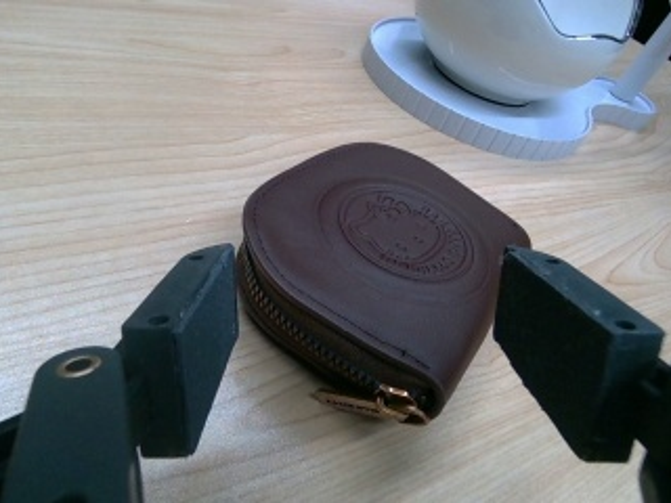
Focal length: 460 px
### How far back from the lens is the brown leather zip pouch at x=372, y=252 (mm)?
145mm

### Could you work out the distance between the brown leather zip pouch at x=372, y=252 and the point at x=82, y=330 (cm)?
9.0cm

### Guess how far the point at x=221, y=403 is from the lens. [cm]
12.9cm

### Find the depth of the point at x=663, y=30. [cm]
34.1cm

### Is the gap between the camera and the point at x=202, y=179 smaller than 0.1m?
no

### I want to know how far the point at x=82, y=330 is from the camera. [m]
0.132m

